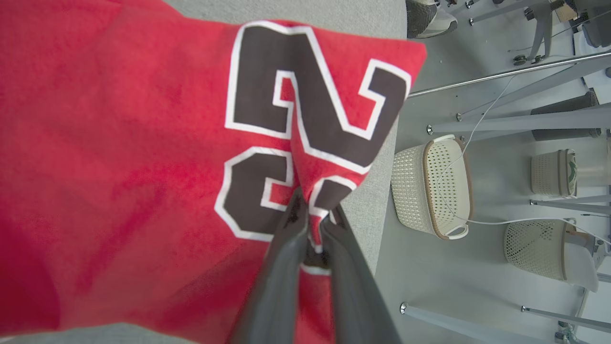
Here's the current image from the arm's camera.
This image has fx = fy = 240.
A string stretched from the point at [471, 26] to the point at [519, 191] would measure 3.3 ft.
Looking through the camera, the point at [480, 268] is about 3.8 ft away.
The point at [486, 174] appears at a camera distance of 4.0 ft.
